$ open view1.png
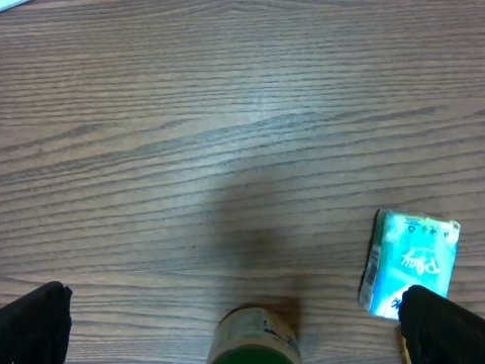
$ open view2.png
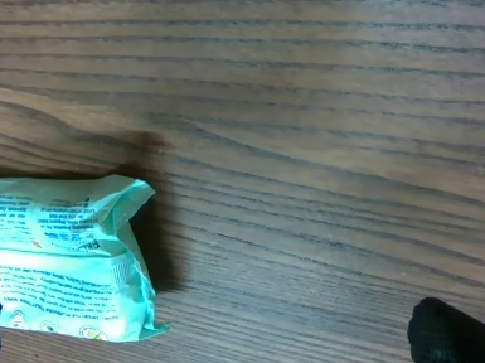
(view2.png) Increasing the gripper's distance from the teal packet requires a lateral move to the right.
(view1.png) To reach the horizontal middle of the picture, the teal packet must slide left.
